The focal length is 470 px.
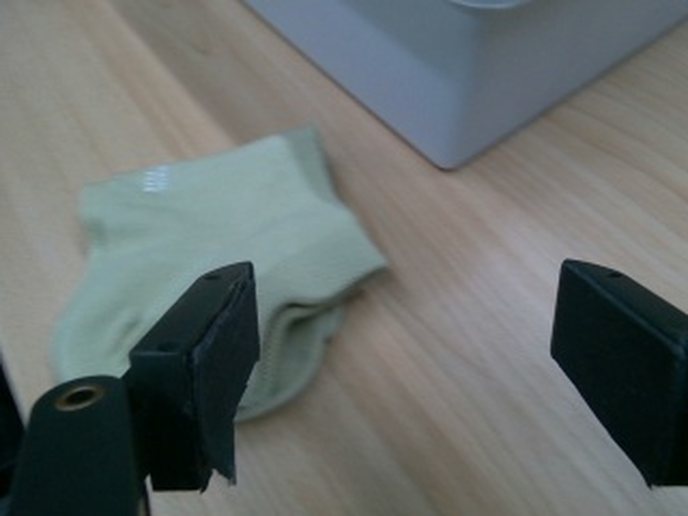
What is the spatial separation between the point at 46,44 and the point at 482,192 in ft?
0.749

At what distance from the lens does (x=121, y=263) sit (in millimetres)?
172

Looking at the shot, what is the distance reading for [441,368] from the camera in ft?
0.479

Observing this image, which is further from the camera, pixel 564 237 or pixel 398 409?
pixel 564 237

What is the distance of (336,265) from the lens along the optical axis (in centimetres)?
15.4

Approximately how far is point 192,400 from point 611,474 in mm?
125

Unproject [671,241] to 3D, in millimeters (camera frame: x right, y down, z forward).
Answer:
(119, -6, 163)

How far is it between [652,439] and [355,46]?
0.166 metres

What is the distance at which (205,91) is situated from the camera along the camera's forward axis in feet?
0.711

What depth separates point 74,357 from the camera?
15.4 cm

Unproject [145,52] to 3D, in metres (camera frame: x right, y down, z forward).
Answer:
(-0.098, -0.101, 0.234)

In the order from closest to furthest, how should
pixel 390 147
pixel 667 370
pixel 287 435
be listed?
1. pixel 667 370
2. pixel 287 435
3. pixel 390 147

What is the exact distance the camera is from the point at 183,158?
0.645 ft

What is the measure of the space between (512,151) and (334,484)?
0.464 ft

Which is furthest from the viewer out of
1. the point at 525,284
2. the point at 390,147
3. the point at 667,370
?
the point at 390,147

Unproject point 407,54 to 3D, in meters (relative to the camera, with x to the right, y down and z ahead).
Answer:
(0.022, -0.071, 0.161)

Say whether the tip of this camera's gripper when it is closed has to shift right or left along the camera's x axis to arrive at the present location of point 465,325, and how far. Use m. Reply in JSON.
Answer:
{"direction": "right", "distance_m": 0.026}

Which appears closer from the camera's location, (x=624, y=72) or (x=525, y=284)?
(x=525, y=284)

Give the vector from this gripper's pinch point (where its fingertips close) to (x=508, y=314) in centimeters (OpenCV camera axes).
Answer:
(4.1, 1.3, 4.2)

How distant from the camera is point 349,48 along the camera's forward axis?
188 millimetres

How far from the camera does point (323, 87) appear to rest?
0.703 feet

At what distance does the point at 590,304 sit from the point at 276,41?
205 mm

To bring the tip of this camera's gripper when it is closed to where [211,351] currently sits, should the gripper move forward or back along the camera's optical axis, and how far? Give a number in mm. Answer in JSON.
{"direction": "back", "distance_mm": 40}

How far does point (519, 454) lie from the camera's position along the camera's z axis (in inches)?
5.20

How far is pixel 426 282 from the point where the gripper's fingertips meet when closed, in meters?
0.051

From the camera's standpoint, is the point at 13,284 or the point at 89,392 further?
the point at 13,284

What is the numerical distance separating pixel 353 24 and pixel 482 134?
0.065 meters
